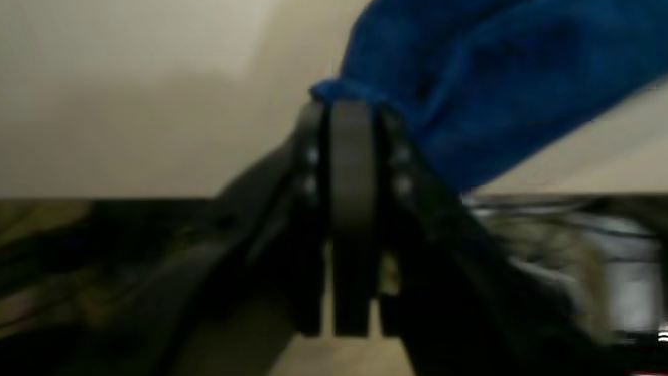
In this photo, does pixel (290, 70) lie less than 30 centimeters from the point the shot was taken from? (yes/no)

Yes

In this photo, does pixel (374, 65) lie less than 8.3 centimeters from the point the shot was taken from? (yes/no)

No

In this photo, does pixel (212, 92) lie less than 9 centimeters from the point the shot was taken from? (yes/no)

No

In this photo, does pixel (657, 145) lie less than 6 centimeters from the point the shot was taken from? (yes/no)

No

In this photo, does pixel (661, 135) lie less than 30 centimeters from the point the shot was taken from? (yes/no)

Yes

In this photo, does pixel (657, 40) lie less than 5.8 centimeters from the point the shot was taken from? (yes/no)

No

